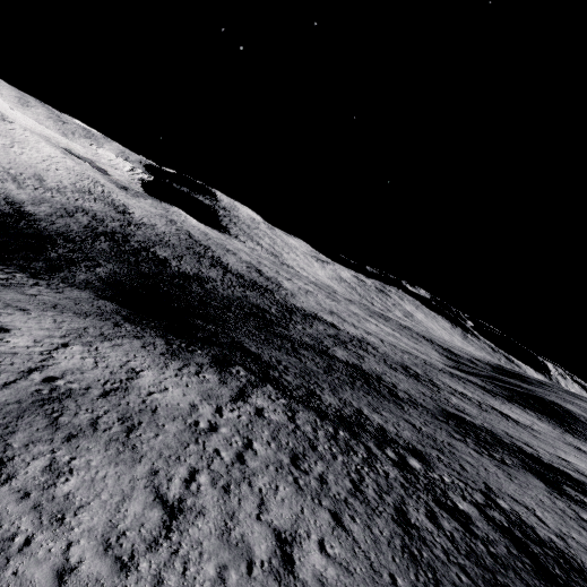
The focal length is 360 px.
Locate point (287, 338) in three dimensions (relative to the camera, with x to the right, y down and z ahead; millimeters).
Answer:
(-524, 5472, 44953)

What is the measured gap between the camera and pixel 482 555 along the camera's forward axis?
13.2m

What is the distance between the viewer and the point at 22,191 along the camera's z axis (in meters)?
72.2

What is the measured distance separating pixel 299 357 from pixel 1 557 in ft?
101

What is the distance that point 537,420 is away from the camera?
179 feet

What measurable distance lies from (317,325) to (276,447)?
48334 mm

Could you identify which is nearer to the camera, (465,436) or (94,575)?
(94,575)

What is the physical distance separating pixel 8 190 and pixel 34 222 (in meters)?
12.9

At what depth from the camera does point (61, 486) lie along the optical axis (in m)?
9.45

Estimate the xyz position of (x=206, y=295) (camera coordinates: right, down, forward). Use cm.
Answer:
(-1305, 23, 5630)

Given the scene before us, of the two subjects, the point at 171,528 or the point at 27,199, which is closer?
the point at 171,528

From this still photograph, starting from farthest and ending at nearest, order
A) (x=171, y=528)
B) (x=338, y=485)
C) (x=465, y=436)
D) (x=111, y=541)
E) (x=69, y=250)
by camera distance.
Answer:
1. (x=69, y=250)
2. (x=465, y=436)
3. (x=338, y=485)
4. (x=171, y=528)
5. (x=111, y=541)

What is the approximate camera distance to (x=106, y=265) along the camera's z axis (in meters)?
55.5

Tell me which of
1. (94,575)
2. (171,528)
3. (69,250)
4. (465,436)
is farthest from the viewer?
(69,250)

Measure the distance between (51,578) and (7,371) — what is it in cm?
984

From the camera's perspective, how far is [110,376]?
57.8 feet

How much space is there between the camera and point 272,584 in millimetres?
8898

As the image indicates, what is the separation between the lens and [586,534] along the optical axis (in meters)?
17.7

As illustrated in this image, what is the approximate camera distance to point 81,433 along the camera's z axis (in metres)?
12.0

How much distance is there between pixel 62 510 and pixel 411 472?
50.9 feet

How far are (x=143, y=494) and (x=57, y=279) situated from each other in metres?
39.2

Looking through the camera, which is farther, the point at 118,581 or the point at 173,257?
the point at 173,257

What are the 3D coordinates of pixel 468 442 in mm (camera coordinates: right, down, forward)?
(13478, 11364, 27476)
